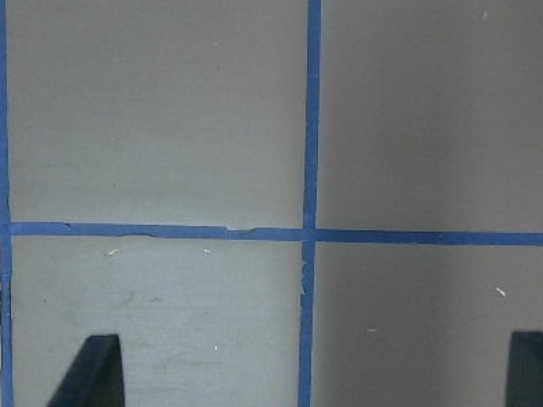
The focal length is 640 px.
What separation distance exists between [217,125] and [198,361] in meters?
0.186

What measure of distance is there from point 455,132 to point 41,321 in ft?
1.163

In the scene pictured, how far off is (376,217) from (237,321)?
135mm

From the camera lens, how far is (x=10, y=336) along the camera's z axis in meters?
0.513

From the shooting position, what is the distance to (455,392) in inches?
19.66

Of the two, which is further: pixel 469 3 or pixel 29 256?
pixel 29 256

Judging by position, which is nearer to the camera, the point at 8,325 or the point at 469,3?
the point at 469,3

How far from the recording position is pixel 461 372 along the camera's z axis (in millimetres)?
498

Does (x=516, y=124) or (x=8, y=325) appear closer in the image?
(x=516, y=124)

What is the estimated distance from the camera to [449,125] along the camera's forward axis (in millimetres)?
480

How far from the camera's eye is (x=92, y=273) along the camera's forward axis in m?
0.505

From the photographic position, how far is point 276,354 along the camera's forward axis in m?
0.504

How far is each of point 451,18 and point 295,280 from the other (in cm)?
22.9

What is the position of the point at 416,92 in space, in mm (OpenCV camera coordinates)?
(108, -83, 479)

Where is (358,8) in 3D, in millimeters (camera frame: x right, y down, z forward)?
(65, -145, 475)

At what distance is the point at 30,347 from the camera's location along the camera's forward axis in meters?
0.513

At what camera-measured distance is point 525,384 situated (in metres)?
0.135

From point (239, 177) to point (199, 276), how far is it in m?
0.083

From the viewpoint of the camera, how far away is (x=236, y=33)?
18.94 inches

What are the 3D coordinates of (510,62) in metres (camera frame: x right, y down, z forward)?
(0.177, -0.105, 0.474)

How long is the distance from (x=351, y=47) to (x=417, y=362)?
0.247 m
